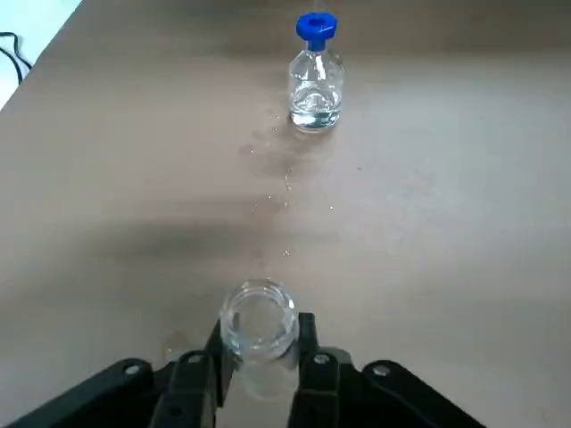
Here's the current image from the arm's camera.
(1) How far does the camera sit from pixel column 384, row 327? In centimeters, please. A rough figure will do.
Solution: 26 centimeters
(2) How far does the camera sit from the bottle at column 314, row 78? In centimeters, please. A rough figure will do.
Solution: 34 centimeters
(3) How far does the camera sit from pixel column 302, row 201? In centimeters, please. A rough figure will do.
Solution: 33 centimeters
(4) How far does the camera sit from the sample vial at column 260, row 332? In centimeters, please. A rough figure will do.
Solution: 13 centimeters
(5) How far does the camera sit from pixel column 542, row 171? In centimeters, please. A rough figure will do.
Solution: 34 centimeters
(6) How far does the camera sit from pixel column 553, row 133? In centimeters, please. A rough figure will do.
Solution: 37 centimeters
